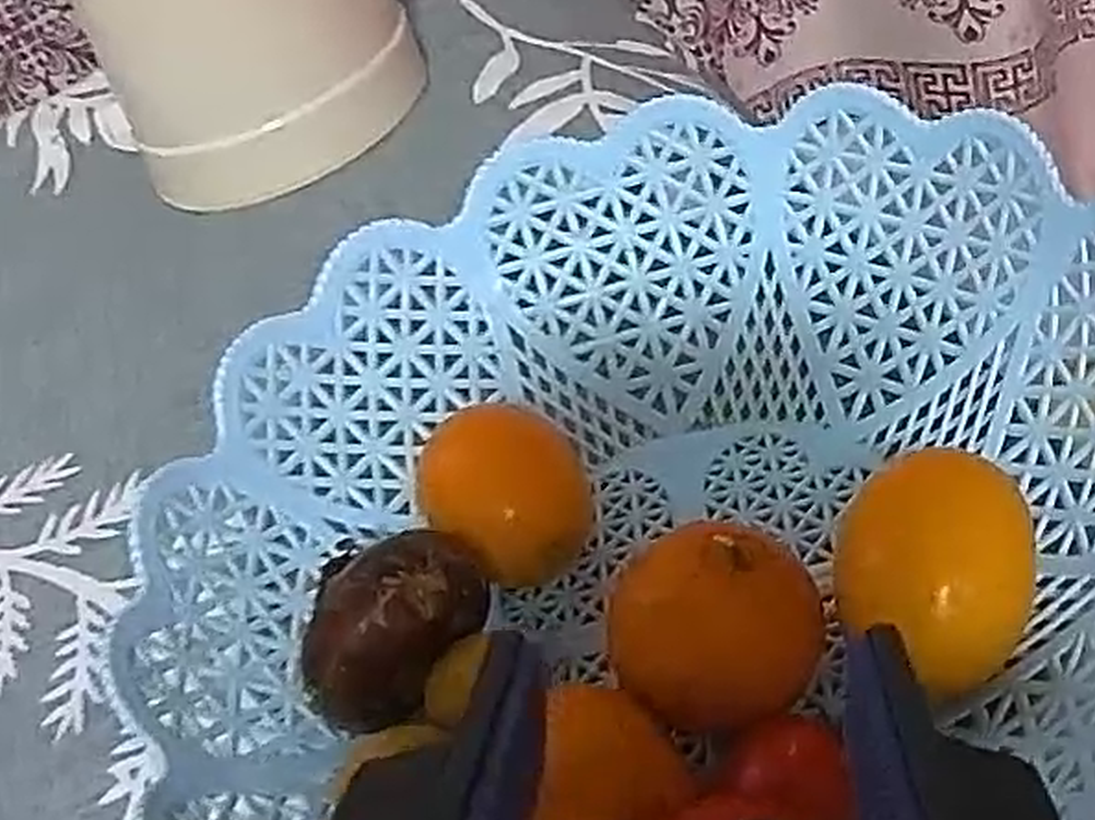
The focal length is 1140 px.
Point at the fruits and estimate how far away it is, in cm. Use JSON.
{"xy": [714, 623], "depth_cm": 19.0}
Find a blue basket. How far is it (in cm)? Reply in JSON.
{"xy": [797, 244], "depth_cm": 26.7}
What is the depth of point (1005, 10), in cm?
75.3
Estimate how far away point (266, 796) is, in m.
0.186
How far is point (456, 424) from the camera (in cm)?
23.8
